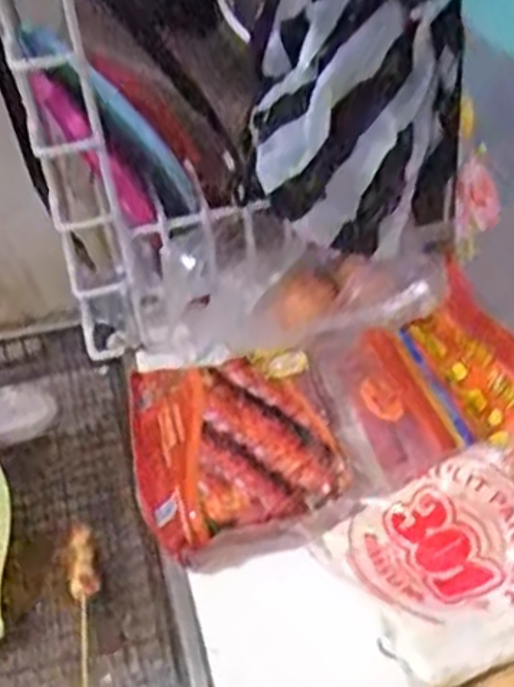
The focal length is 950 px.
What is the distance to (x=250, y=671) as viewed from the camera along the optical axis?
0.704 meters

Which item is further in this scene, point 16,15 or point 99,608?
point 99,608

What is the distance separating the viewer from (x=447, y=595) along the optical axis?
0.437m

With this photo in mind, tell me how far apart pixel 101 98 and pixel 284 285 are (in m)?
0.154

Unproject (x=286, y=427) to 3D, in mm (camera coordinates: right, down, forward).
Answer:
(16, 46, 517)

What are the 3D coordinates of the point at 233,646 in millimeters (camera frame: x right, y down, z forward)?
(-18, 228, 707)

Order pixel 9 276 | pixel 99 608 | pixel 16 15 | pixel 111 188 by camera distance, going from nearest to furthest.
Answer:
pixel 16 15 < pixel 111 188 < pixel 99 608 < pixel 9 276

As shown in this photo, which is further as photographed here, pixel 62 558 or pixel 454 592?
pixel 62 558

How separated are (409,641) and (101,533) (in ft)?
1.323

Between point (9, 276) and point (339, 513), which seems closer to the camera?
point (339, 513)

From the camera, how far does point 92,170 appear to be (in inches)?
21.30

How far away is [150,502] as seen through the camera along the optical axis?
0.505 meters

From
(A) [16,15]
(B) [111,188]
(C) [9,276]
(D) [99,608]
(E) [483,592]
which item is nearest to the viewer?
(E) [483,592]

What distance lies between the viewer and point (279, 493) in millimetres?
491

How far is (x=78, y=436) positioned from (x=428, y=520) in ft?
1.579

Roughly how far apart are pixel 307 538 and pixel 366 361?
0.422 ft

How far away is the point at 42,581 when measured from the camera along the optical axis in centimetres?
73.7

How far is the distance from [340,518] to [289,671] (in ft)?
0.901

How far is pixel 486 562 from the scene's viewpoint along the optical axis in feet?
1.456

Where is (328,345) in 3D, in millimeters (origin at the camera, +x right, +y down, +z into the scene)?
(43, 2, 575)

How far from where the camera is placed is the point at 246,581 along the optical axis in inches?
27.88

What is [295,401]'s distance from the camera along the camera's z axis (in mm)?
530

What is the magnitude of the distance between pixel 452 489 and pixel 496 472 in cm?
2.2
